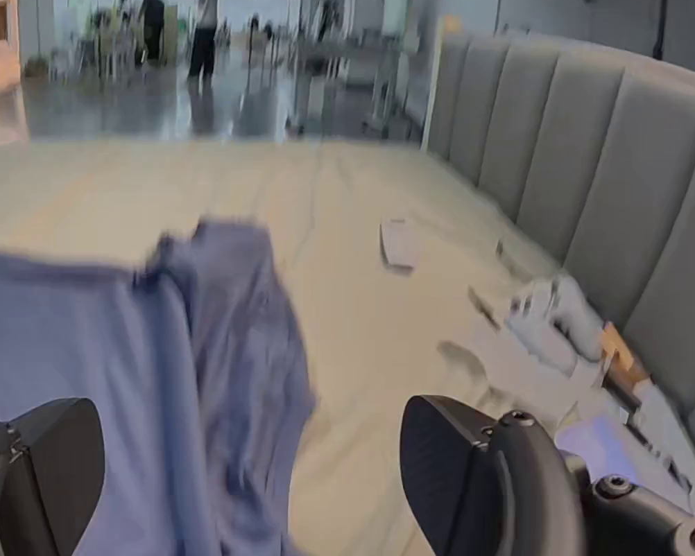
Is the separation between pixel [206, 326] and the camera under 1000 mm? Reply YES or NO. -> YES
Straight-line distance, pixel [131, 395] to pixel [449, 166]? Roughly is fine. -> ~887 mm
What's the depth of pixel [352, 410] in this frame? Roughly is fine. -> ~355 mm
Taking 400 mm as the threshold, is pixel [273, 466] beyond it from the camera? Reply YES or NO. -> NO
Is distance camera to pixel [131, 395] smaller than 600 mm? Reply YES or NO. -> YES
